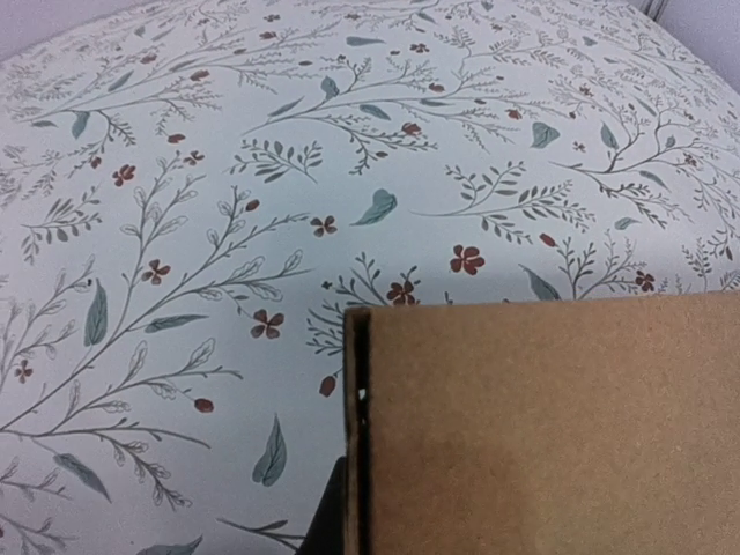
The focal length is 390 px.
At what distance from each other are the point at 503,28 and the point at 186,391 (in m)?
0.39

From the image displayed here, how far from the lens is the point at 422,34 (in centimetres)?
29.5

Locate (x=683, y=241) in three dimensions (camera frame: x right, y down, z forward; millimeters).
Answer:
(202, -19, 194)

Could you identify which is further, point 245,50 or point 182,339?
point 245,50

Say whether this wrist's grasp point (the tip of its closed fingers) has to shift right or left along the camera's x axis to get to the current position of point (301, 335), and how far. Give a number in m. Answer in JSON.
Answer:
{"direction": "left", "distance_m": 0.027}

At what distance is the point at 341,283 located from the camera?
0.17m

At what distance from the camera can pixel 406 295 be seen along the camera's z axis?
0.17 metres

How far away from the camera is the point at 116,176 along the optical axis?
199 millimetres

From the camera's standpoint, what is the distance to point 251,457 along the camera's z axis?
0.13 m

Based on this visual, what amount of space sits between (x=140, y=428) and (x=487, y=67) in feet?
1.05

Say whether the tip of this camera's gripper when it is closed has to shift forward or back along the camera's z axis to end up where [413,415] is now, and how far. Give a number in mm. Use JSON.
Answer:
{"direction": "back", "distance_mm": 47}

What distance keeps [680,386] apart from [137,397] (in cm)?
17.3

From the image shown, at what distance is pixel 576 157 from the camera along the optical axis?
8.77 inches

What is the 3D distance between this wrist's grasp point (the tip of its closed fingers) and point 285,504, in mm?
52

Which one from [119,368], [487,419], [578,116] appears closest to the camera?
[487,419]

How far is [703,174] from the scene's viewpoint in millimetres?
233

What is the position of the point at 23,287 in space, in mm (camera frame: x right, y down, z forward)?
(-187, 8, 159)

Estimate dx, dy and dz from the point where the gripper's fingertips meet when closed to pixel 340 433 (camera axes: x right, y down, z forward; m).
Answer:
(-0.010, 0.007, 0.045)

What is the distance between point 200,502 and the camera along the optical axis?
0.12m

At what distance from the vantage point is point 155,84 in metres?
0.25

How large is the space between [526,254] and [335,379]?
0.11 m

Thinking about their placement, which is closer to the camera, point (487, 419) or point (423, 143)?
point (487, 419)

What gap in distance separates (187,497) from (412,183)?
7.00 inches

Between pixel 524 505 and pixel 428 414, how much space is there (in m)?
0.02

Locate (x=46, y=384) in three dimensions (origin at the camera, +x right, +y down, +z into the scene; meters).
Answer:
(-0.147, 0.052, 0.135)

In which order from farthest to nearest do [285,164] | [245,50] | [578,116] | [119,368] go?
[245,50]
[578,116]
[285,164]
[119,368]

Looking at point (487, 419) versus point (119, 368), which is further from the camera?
point (119, 368)
